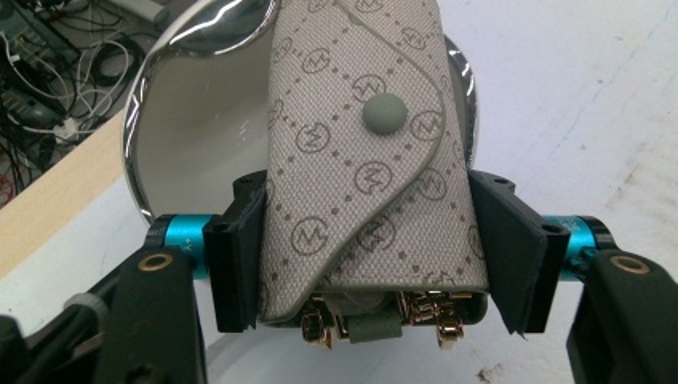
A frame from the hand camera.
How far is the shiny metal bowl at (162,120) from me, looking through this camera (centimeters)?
13cm.
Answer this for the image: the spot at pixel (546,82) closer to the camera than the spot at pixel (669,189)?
No.
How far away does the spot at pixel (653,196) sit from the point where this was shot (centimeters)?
18cm.
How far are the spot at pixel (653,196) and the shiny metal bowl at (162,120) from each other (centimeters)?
24cm.
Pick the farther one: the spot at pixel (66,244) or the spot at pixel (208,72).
The spot at pixel (66,244).
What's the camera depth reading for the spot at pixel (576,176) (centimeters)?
19cm.
